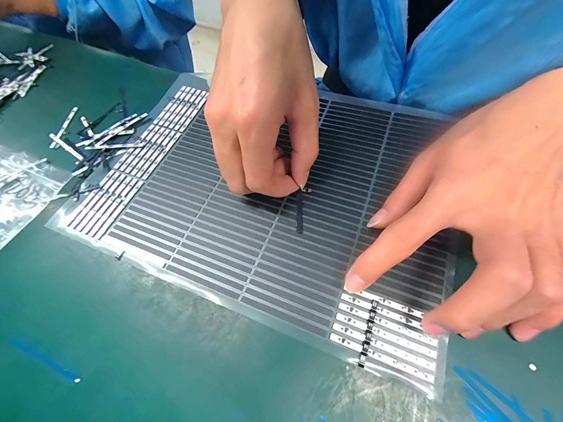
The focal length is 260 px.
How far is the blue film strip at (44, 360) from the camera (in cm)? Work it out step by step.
Edges: (10, 338), (80, 381)
Real size ≈ 5.3 cm
Apparent size = √((80 − 10)² + (381 − 338)²) = 82 px
Distance from the camera = focal length × real size ÷ apparent size = 260 × 5.3 ÷ 82 = 16.8 cm
